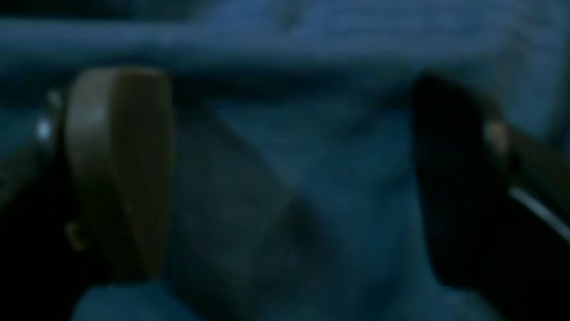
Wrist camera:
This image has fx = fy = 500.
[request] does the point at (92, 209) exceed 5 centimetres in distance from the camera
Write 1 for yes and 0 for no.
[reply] 1
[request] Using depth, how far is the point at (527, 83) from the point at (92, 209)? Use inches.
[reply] roughly 3.9 inches
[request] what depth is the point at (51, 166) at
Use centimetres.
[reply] roughly 7.2 centimetres
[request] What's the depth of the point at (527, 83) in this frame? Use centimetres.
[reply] roughly 11.7 centimetres
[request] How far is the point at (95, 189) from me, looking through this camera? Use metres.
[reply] roughly 0.073 metres
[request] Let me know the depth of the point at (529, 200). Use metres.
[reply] roughly 0.070 metres
